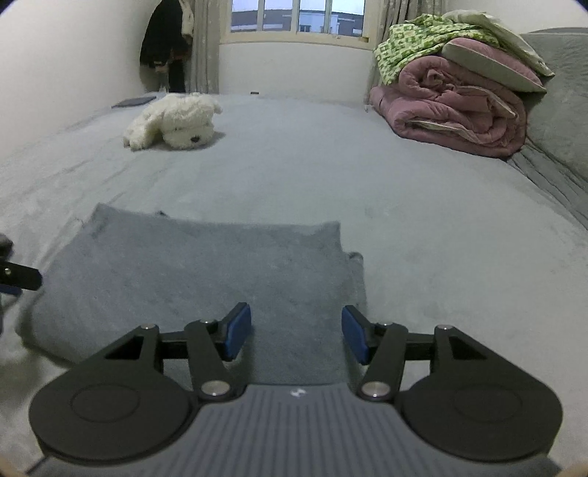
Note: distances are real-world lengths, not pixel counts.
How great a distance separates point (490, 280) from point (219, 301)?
0.948 ft

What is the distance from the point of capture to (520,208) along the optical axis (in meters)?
0.416

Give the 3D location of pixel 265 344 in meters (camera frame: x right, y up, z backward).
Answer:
(-0.017, -0.058, -0.150)

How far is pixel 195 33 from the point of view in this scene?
1706 millimetres

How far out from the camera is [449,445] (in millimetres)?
35

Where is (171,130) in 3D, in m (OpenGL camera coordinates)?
(-0.269, 0.245, -0.512)

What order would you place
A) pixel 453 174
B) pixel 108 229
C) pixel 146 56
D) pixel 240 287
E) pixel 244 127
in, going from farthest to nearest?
pixel 146 56
pixel 244 127
pixel 453 174
pixel 108 229
pixel 240 287

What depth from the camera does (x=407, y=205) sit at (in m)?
0.387

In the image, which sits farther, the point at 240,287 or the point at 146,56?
the point at 146,56

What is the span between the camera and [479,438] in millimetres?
35

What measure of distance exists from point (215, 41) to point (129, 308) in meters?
2.509

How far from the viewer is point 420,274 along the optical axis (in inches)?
10.37

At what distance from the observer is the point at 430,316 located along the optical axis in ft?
0.712

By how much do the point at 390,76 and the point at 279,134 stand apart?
486mm

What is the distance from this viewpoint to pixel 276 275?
0.211m

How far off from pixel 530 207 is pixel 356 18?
90.22 inches

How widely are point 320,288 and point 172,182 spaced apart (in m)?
0.318

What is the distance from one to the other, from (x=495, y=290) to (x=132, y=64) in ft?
8.395

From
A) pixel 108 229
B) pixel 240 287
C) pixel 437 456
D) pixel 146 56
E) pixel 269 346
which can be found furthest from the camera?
pixel 146 56

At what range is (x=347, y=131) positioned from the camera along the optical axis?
0.709m

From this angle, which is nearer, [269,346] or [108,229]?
[269,346]

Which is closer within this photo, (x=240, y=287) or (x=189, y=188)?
(x=240, y=287)

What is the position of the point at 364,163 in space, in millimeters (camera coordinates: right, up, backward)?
(135, 159, -514)
